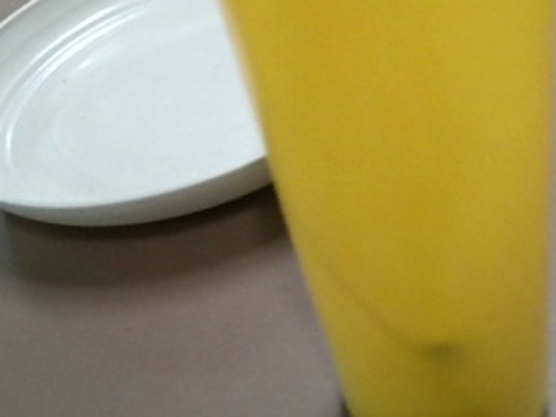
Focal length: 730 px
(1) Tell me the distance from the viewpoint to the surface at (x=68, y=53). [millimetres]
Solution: It's about 329 millimeters away.
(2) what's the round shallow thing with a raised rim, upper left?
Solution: a plate
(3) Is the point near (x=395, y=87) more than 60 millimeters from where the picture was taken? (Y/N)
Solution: Y
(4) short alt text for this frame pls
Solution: Yellow tapered object beside a white plate
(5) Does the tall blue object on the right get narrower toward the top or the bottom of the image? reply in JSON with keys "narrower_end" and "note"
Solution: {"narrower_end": "bottom", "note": "the tall object on the right is yellow, not blue"}
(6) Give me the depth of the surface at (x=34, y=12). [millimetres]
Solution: The camera is 338 millimeters from the surface at (x=34, y=12).
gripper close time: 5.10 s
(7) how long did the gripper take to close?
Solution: 5.10 s
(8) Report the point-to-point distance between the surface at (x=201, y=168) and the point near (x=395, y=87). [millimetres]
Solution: It comes to 157 millimeters.
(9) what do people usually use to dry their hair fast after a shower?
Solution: a hair dryer
